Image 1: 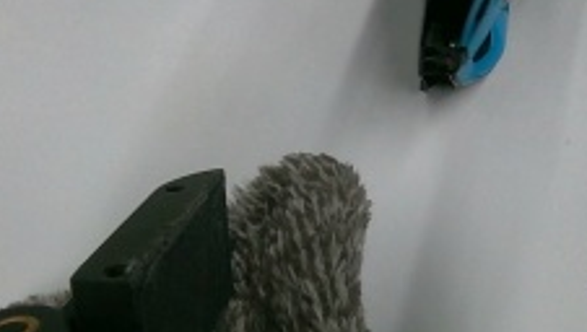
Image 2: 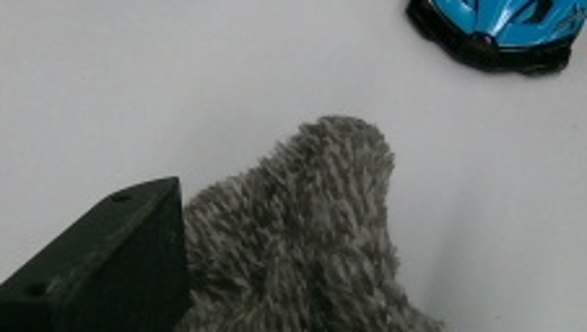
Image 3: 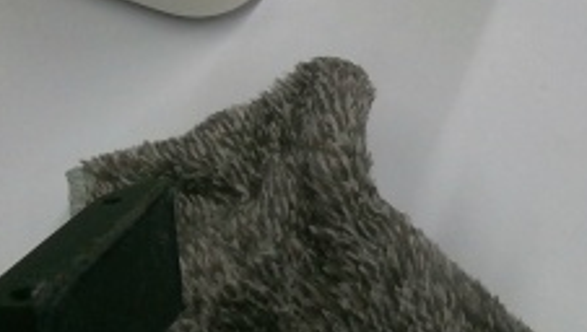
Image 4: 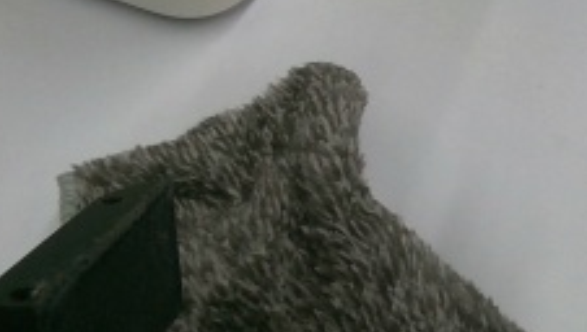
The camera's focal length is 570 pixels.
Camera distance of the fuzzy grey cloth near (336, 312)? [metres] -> 0.115
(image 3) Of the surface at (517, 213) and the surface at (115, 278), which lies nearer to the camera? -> surface at (115, 278)
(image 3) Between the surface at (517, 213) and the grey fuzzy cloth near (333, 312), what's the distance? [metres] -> 0.111
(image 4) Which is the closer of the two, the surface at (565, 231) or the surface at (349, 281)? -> surface at (349, 281)
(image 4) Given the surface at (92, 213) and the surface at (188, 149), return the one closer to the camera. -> surface at (92, 213)
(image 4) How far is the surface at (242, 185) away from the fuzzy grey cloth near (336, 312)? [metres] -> 0.059
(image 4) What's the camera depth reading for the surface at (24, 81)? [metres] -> 0.235
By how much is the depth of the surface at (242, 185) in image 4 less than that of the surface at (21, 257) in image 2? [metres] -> 0.026
